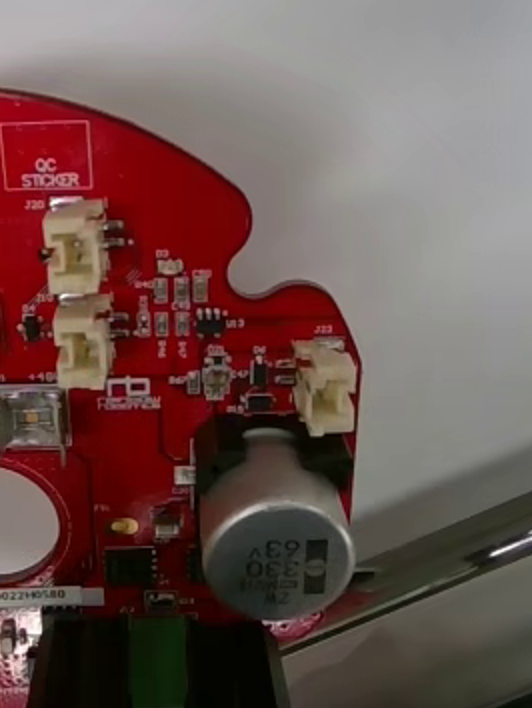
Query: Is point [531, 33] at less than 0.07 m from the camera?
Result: no
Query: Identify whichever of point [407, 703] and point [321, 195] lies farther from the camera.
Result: It would be point [407, 703].
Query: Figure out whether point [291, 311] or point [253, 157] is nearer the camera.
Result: Point [291, 311] is closer to the camera.
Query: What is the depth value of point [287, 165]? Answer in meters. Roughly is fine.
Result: Somewhere near 0.12 m.
